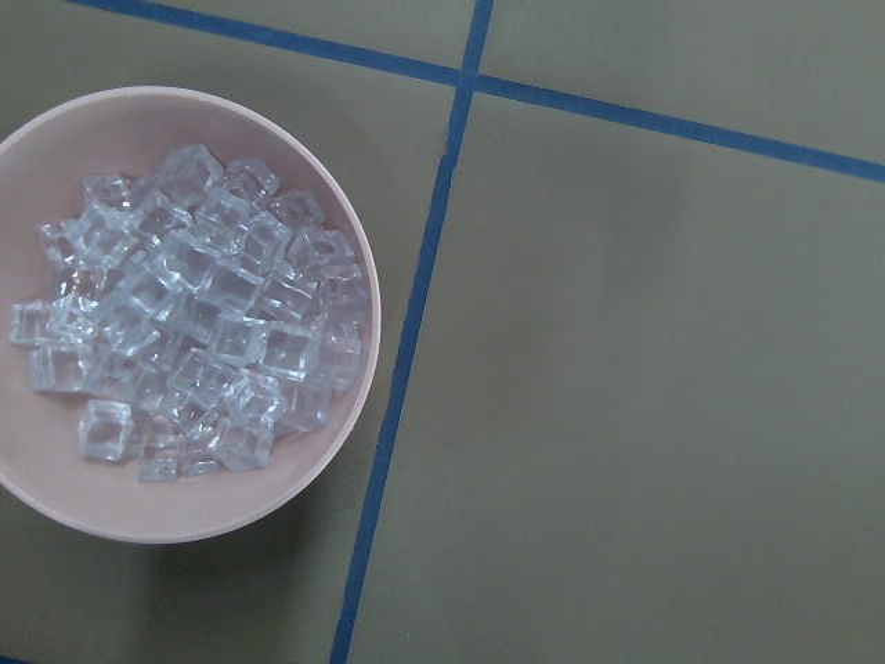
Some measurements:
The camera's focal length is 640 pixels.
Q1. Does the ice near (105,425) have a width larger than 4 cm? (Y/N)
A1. N

